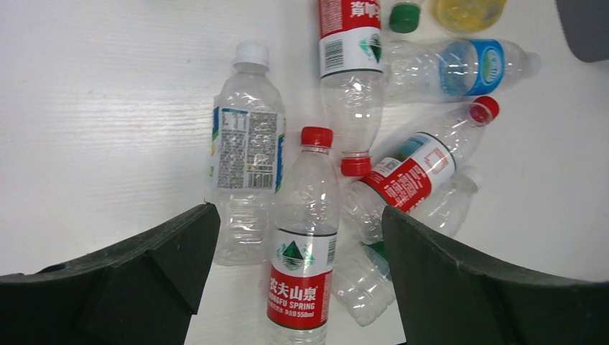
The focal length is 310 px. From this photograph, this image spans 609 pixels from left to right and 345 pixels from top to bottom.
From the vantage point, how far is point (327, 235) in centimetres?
29.5

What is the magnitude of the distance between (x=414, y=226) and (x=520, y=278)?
0.045m

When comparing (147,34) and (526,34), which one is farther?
(526,34)

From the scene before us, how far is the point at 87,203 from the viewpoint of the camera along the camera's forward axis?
0.285 metres

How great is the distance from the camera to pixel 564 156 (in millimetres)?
465

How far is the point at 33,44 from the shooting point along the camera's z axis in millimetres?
264

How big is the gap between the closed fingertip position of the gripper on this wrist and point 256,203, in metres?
0.129

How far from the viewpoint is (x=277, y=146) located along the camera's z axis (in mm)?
274

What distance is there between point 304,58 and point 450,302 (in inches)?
12.10

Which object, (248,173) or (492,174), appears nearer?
(248,173)

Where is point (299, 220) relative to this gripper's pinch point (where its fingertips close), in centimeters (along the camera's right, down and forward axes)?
(-0.4, 2.4, 13.9)

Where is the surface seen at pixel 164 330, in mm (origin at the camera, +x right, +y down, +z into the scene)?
(-45, 48, 97)

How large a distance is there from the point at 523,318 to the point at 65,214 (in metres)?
0.345

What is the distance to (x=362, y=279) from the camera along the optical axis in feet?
1.035

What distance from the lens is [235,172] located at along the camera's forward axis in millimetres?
261

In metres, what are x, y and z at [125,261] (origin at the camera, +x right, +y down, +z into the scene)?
(-0.047, 0.022, 0.079)

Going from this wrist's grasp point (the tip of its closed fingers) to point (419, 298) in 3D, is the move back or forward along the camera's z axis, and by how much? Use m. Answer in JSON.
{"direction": "back", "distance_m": 0.052}

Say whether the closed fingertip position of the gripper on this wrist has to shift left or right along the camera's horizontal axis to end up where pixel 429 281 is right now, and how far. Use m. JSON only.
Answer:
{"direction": "right", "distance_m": 0.039}

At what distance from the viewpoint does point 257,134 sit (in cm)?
26.4

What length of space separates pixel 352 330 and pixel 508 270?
0.350 meters

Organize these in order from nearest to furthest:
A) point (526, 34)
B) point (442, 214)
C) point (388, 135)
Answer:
point (442, 214)
point (388, 135)
point (526, 34)

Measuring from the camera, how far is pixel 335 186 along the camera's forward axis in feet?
1.016

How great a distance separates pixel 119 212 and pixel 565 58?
2.012 ft

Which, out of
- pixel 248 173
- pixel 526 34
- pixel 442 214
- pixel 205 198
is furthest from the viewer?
pixel 526 34

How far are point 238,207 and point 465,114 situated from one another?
0.901ft

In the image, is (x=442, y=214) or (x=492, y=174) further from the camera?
(x=492, y=174)

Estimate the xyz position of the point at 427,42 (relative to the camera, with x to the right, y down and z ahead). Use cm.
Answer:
(14.5, -16.4, 37.8)
